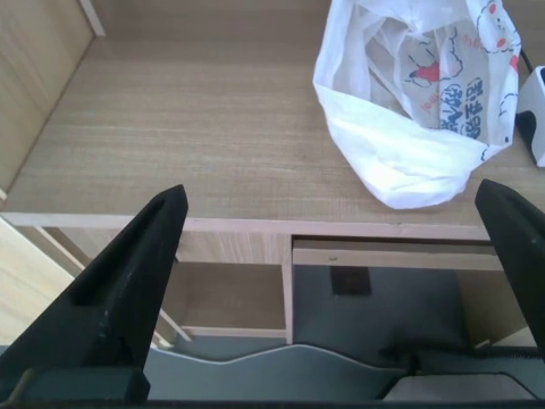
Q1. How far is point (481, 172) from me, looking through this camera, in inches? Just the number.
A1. 17.0

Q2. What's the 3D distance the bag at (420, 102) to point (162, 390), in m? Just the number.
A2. 0.904

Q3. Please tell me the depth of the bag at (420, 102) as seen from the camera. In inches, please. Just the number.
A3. 19.3

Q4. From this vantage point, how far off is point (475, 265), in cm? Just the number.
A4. 50.6

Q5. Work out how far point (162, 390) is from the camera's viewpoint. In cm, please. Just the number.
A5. 95.3

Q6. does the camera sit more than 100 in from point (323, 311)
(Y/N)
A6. N

